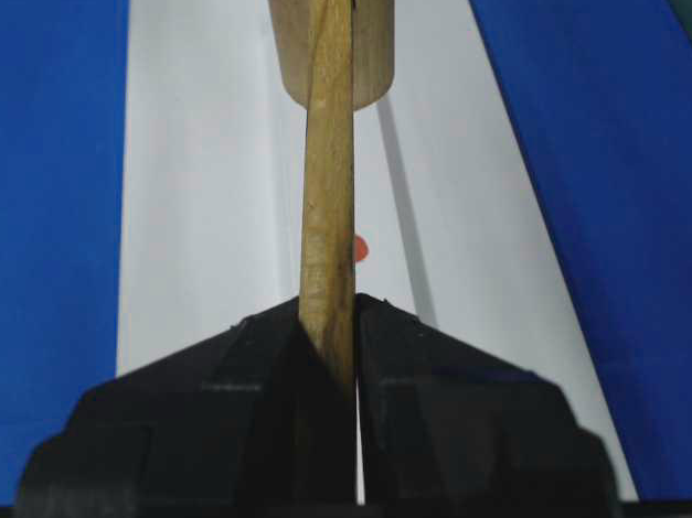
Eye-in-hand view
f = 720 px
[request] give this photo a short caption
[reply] gripper holding a wooden stick
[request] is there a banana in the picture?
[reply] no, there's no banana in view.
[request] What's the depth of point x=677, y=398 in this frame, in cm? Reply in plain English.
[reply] Seen from the camera, point x=677, y=398 lies at a depth of 34.7 centimeters.
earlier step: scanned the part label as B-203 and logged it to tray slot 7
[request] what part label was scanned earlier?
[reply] B-203
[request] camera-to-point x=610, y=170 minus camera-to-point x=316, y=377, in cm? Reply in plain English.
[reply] With point x=316, y=377 set to zero depth, point x=610, y=170 sits at 30.0 centimeters.
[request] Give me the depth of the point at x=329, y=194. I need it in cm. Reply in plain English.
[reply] The depth of the point at x=329, y=194 is 13.7 centimeters.
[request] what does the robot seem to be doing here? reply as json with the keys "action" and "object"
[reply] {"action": "holding", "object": "long wooden stick"}
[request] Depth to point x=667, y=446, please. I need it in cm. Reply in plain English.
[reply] From the viewpoint of this photo, point x=667, y=446 is 33.3 centimeters away.
